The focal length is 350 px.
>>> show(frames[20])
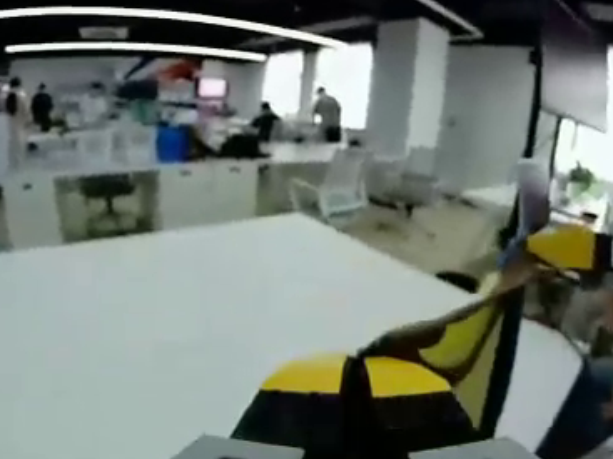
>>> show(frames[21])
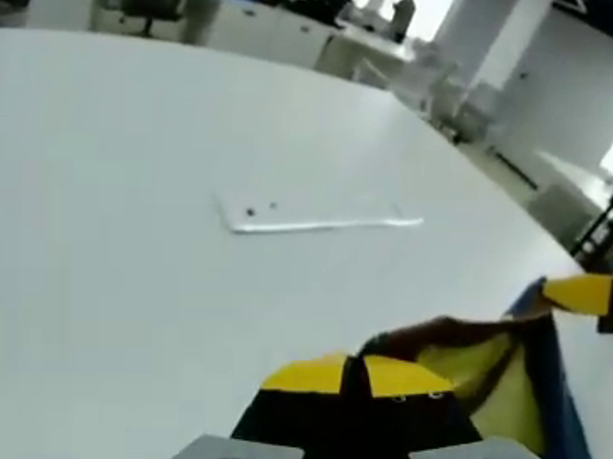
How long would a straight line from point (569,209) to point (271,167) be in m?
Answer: 2.36m.
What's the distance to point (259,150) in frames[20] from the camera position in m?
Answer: 3.03m.
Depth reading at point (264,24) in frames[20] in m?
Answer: 5.10m.
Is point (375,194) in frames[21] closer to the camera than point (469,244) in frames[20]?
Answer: Yes.
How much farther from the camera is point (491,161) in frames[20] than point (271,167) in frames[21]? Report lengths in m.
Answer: 4.07m.
